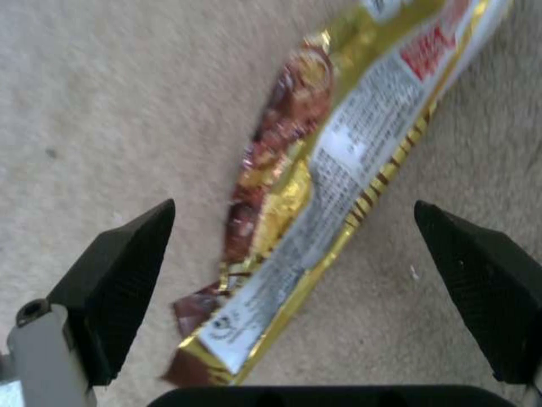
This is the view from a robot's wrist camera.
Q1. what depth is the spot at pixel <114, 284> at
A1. 7.9 cm

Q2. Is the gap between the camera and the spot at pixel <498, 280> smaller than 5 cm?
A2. No

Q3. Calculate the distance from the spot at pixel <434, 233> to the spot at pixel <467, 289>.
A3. 2.2 cm

